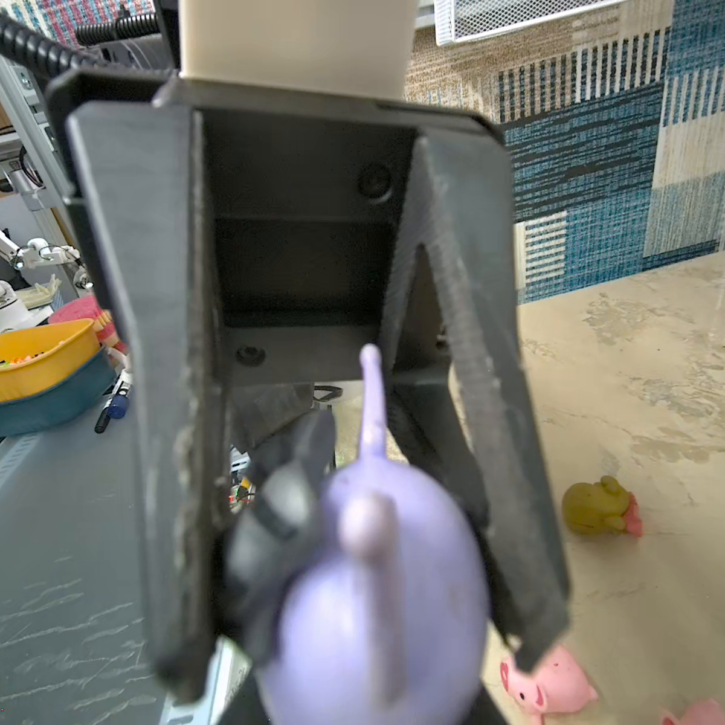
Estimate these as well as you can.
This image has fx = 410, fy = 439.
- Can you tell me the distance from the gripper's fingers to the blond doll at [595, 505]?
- 0.286 m
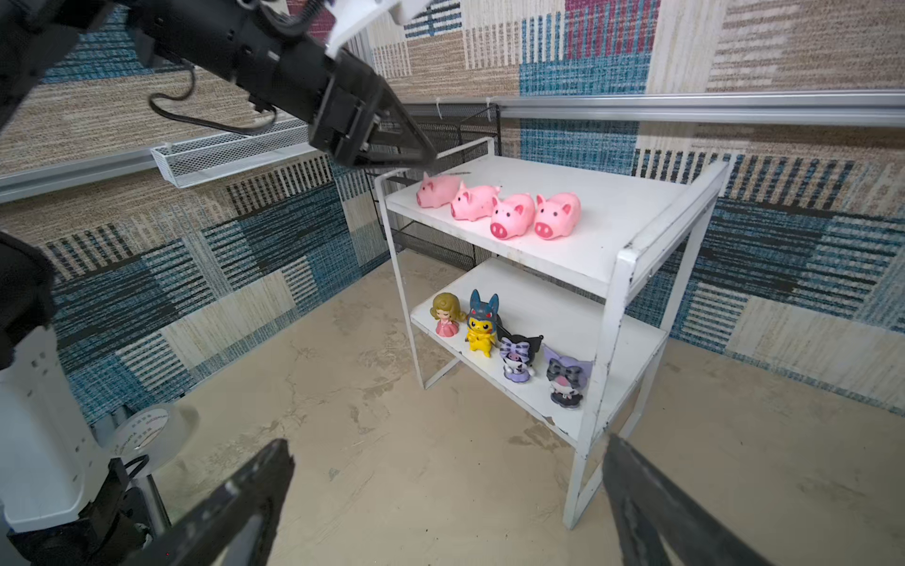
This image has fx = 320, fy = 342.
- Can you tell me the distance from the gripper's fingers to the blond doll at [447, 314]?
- 0.326 m
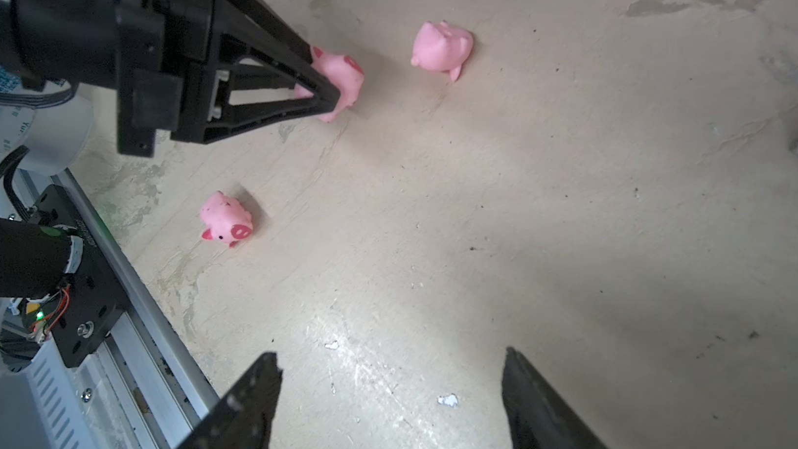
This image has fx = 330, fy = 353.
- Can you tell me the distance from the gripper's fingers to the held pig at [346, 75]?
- 0.164 m
